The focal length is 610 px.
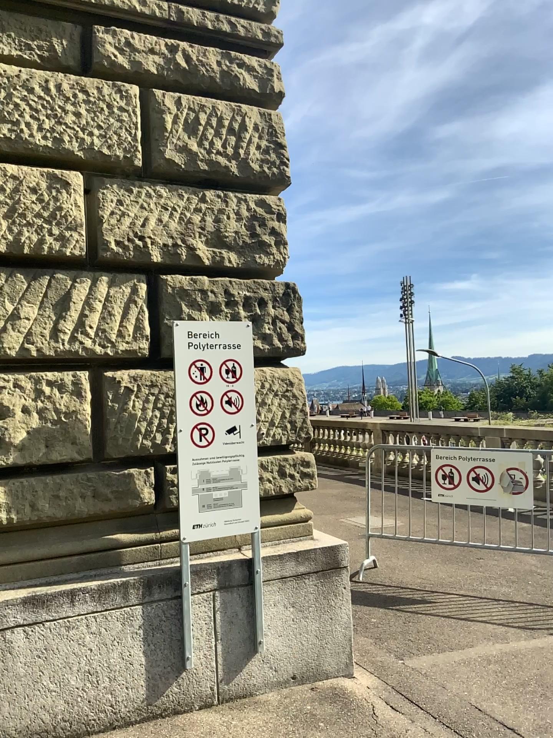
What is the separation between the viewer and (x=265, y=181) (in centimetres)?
357

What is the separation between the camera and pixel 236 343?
126 inches

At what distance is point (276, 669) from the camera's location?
323 cm

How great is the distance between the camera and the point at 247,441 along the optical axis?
125 inches

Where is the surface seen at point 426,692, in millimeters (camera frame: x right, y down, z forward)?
(792, 1735, 3227)

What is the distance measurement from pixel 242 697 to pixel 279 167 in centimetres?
290

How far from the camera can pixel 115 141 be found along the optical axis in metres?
3.23

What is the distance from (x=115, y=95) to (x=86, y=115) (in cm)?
20

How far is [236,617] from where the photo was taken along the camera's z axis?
3.13 metres

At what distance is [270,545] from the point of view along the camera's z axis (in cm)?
338

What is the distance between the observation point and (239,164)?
3.50 m

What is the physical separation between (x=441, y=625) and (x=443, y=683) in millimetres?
818

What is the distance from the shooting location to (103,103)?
126 inches

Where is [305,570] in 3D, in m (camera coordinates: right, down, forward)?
(0.16, 1.14, 3.35)

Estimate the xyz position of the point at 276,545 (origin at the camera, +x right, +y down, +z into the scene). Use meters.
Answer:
(0.01, 1.01, 3.39)
